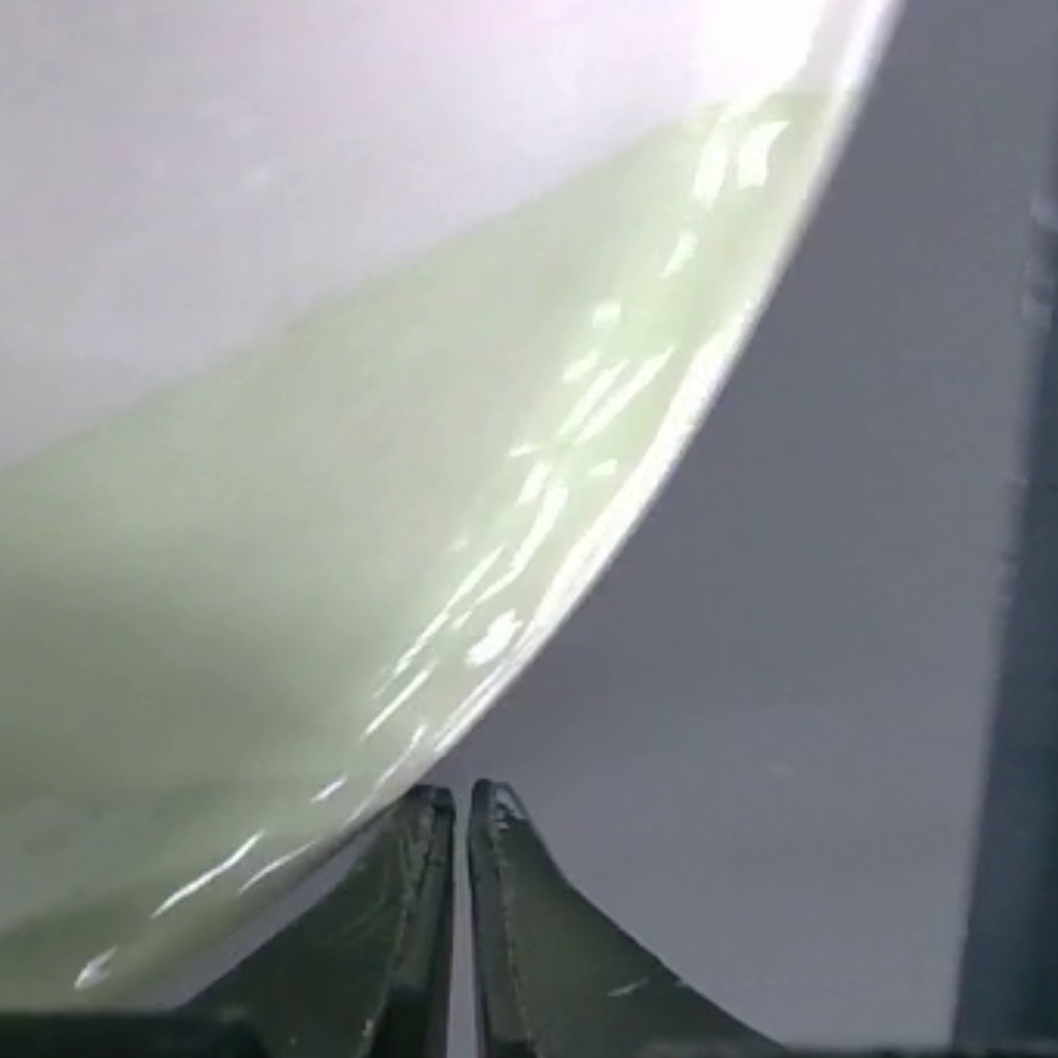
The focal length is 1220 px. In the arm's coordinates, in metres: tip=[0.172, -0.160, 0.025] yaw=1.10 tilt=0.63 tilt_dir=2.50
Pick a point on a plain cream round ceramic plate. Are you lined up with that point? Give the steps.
Plain cream round ceramic plate: pixel (57, 376)
Going straight down, the gripper lands at: (440, 756)
Error right in the picture ≈ -0.045 m
Error up in the picture ≈ 0.052 m
Picture right, in the arm's axes = (cos(yaw), sin(yaw)) = (cos(1.10), sin(1.10)) = (0.454, 0.891)
Picture up, in the arm's axes = (-sin(yaw), cos(yaw)) = (-0.891, 0.454)
Move = error right * picture right + error up * picture up = -0.045 * (0.454, 0.891) + 0.052 * (-0.891, 0.454) = (-0.067, -0.016) m
Goal = tip + move = (0.172, -0.160) + (-0.067, -0.016) = (0.105, -0.176) m
Length of the move = sqrt((-0.067)^2 + (-0.016)^2) = 0.069 m
Lined up (within 0.02 m)? 0.069 >= 0.02, so no
